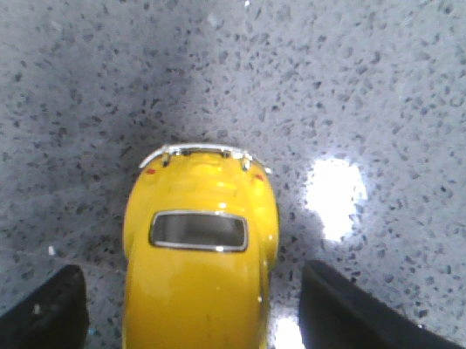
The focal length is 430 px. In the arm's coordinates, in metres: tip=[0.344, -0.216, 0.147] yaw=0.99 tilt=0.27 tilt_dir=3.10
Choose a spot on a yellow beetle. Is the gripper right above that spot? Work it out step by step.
Yellow beetle: pixel (201, 230)
Going straight down, the gripper lands at: (187, 314)
Error right in the picture ≈ 0.003 m
Error up in the picture ≈ 0.023 m
Picture right, in the arm's axes = (cos(yaw), sin(yaw)) = (cos(0.99), sin(0.99)) = (0.549, 0.836)
Picture up, in the arm's axes = (-sin(yaw), cos(yaw)) = (-0.836, 0.549)
Move = error right · picture right + error up · picture up = 0.003 · (0.549, 0.836) + 0.023 · (-0.836, 0.549) = (-0.018, 0.015) m
Goal = tip + move = (0.344, -0.216) + (-0.018, 0.015) = (0.326, -0.201) m
Distance to move = √((-0.018)² + 0.015²) = 0.023 m
Lined up (within 0.02 m)? 0.023 ≥ 0.02, so no
